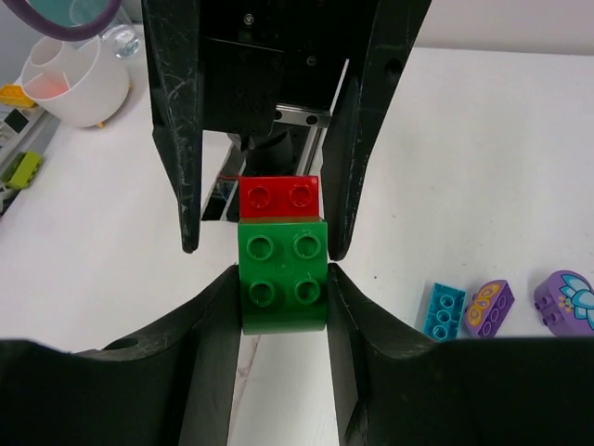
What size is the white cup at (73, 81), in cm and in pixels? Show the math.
Actual size ≈ 14.2 cm
Edge pixels: (54, 114), (100, 37)
Size in pixels = √((100 − 54)² + (114 − 37)²) = 90 px
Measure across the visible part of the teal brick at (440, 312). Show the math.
Actual size ≈ 3.2 cm
Edge pixels: (427, 309), (461, 317)
Size in pixels = √((461 − 427)² + (317 − 309)²) = 35 px
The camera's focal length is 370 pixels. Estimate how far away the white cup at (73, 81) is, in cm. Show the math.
Depth = focal length × actual size ÷ size in pixels = 370 × 14.2 ÷ 90 = 58.4 cm
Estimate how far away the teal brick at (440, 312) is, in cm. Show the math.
Depth = focal length × actual size ÷ size in pixels = 370 × 3.2 ÷ 35 = 33.8 cm
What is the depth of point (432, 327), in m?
0.35
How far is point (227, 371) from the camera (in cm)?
10.8
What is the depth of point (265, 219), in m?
0.14
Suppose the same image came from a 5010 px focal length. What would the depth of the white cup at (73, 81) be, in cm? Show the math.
Depth = focal length × actual size ÷ size in pixels = 5010 × 14.2 ÷ 90 = 790.5 cm
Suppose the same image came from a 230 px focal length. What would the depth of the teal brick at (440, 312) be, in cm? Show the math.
Depth = focal length × actual size ÷ size in pixels = 230 × 3.2 ÷ 35 = 21.0 cm
